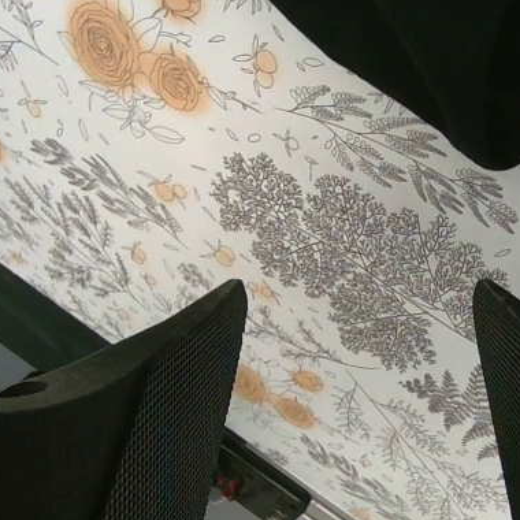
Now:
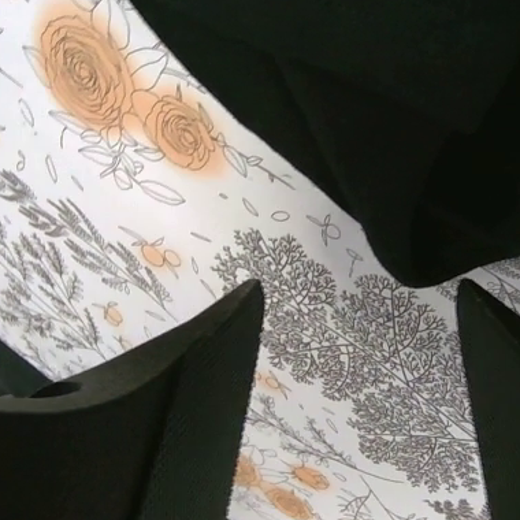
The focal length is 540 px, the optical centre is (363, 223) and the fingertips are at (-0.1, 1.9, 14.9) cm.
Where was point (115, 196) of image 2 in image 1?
[132, 144]
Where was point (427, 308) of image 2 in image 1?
[369, 196]
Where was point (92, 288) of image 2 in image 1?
[120, 232]
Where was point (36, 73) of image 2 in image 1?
[68, 51]
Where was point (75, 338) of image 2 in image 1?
[110, 283]
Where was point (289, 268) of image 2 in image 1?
[266, 182]
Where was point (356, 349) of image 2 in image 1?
[324, 245]
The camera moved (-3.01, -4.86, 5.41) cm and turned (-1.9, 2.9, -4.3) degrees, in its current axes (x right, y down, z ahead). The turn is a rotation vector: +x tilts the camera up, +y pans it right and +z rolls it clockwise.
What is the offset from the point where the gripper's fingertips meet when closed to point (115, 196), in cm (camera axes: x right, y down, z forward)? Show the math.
Same point in image 1: (132, 144)
Lens distortion: small
Without the rotation = (132, 144) rotated by (1.9, -2.9, 4.3) degrees = (105, 105)
Shift in y = 105 - 196 = -91 px
Pixels from centre = 105 - 223 = -118 px
Depth = (focal length * move down - pixels from centre * move ahead) / shift = (540 * (-4.86) - (-118) * 5.41) / (-91) = (-2624.4 - (-638.38)) / (-91) = -1986.02 / (-91) = 21.8 cm
Right of the camera = (x - centre x) * depth / focal length = (115 - 363) * 21.8 / 540 = -10.0 cm
Down from the camera = (y - centre y) * depth / focal length = (196 - 223) * 21.8 / 540 = -1.1 cm
From the fingertips = (right, down, depth) - fingertips = (-10.0, -1.1, 21.8) - (-0.1, 1.9, 14.9) = (-9.9, -3.0, 6.9) cm
If I closed now, would that point be between the fingertips? no
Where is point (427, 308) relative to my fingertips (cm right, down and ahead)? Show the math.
Same point in image 1: (369, 196)
Lens distortion: small
Without the rotation = (369, 196) rotated by (1.9, -2.9, 4.3) degrees = (344, 178)
Shift in y = 178 - 308 = -130 px
Pixels from centre = 178 - 223 = -45 px
Depth = (focal length * move down - pixels from centre * move ahead) / shift = (540 * (-4.86) - (-45) * 5.41) / (-130) = (-2624.4 - (-243.45)) / (-130) = -2380.95 / (-130) = 18.3 cm
Right of the camera = (x - centre x) * depth / focal length = (427 - 363) * 18.3 / 540 = 2.2 cm
Down from the camera = (y - centre y) * depth / focal length = (308 - 223) * 18.3 / 540 = 2.9 cm
From the fingertips = (right, down, depth) - fingertips = (2.2, 2.9, 18.3) - (-0.1, 1.9, 14.9) = (2.3, 1.0, 3.4) cm
If I closed now, would that point be between the fingertips? no
